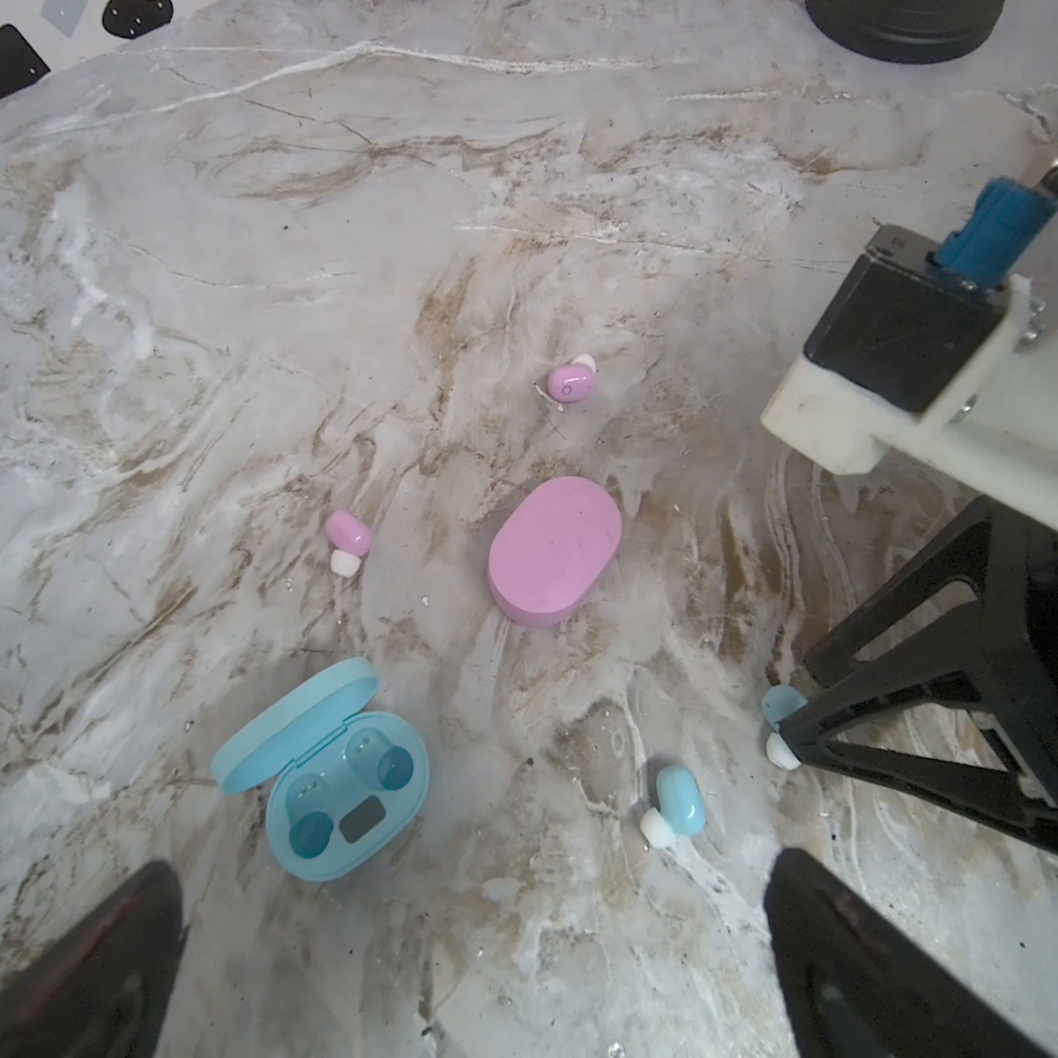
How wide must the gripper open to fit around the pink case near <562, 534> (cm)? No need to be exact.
4 cm
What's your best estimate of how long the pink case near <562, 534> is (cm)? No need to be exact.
6 cm
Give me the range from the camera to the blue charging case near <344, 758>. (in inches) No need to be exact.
8 in
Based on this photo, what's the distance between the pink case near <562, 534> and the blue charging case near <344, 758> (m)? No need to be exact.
0.11 m
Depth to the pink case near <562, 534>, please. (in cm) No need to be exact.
23 cm
